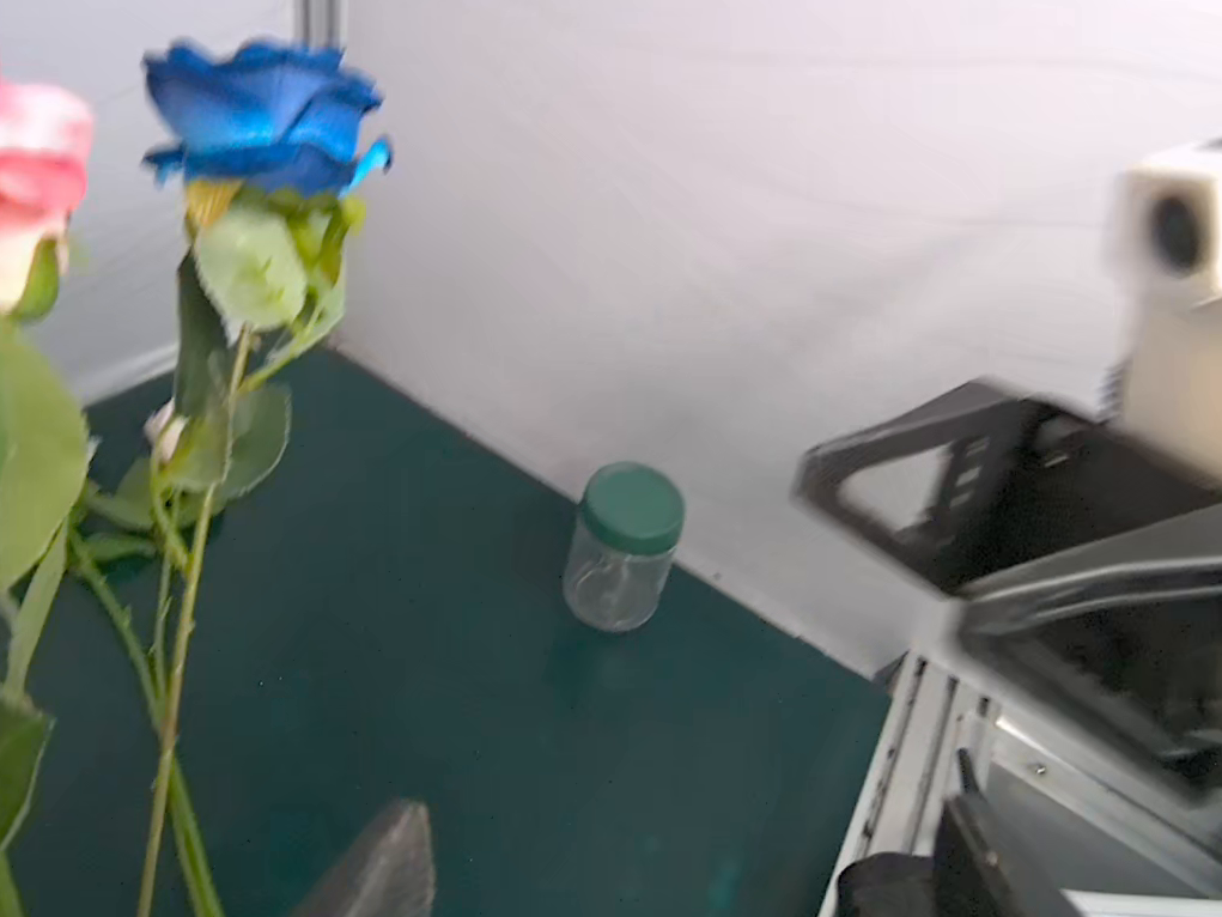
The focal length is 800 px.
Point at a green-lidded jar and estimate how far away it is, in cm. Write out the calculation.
Pixel: (632, 502)
Endpoints: (574, 536), (671, 557)
Apparent size = √((671 - 574)² + (557 - 536)²) = 99 px
Real size ≈ 7.9 cm
Depth = focal length · real size / apparent size = 800 · 7.9 / 99 = 63.8 cm
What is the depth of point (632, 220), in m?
0.711
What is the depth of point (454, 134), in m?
0.767
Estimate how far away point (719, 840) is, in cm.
56.4
